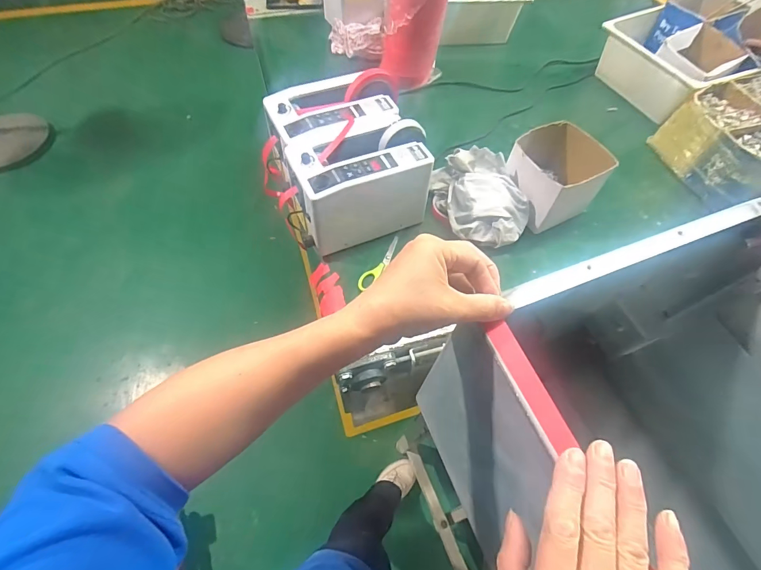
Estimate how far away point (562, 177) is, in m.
0.631
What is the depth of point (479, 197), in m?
0.637
